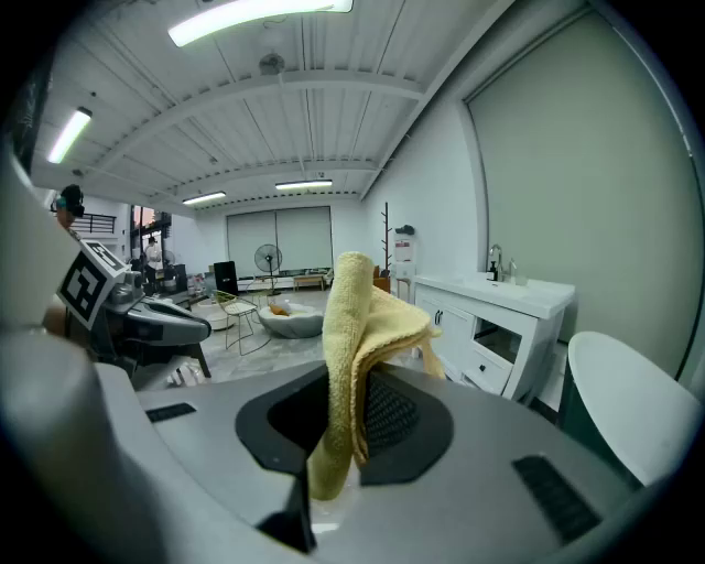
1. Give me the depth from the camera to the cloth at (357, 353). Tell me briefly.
It's roughly 0.09 m from the lens.
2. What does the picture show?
A fisheye view from a gripper holding a folded yellow cloth in a large white room with a sink cabinet, a standing fan and other furniture.
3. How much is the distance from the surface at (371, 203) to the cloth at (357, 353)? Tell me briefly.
approx 4.72 m
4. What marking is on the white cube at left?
A black-and-white square fiducial marker
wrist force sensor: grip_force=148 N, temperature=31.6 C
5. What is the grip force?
148 N
